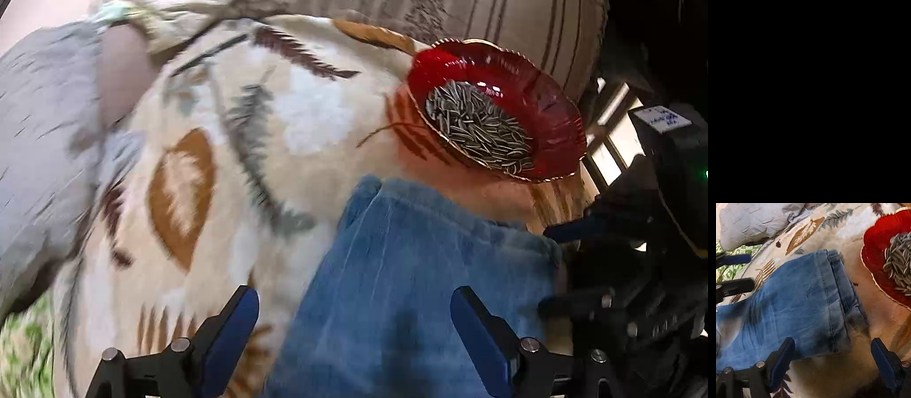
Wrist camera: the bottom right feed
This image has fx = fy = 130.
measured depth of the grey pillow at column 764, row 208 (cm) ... 39.7
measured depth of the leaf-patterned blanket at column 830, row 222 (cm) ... 27.6
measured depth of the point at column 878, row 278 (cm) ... 11.5
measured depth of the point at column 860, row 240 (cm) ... 21.0
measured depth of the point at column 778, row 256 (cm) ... 36.8
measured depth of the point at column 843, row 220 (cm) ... 28.3
